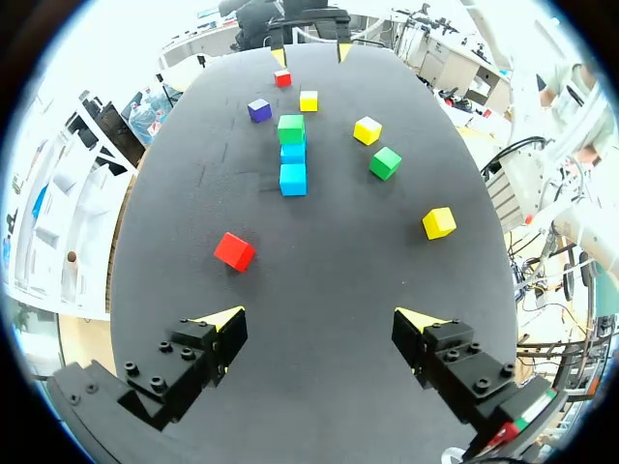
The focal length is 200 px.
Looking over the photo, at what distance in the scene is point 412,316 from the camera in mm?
90

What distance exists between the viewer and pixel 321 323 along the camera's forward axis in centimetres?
20.6

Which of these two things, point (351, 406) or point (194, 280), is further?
point (194, 280)

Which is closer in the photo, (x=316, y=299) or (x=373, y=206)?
(x=316, y=299)

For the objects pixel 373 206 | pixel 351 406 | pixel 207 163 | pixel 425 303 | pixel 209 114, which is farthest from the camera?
pixel 209 114

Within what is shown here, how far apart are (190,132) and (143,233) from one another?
0.712 feet

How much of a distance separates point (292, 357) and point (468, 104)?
228.2 centimetres

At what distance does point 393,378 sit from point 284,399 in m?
0.125

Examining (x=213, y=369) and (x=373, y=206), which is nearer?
(x=213, y=369)

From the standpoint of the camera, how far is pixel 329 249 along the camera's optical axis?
0.234 m

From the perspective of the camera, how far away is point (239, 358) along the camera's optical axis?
0.188 meters

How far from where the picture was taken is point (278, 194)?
0.848 feet

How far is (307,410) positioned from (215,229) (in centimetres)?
24.9

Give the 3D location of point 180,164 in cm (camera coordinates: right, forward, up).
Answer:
(-24.2, 28.1, 12.6)

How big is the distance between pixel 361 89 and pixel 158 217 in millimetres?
468

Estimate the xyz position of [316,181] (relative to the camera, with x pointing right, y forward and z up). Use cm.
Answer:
(-0.3, 26.7, 7.4)

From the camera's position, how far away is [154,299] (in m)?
0.203

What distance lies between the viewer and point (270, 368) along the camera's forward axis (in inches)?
7.30

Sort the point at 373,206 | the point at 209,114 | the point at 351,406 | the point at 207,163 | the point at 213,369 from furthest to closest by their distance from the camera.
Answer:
the point at 209,114
the point at 207,163
the point at 373,206
the point at 351,406
the point at 213,369

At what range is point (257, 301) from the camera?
212mm

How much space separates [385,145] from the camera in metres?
0.295

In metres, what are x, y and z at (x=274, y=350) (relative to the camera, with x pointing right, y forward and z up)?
(-0.049, 0.193, -0.124)

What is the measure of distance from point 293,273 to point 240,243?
6.7 cm
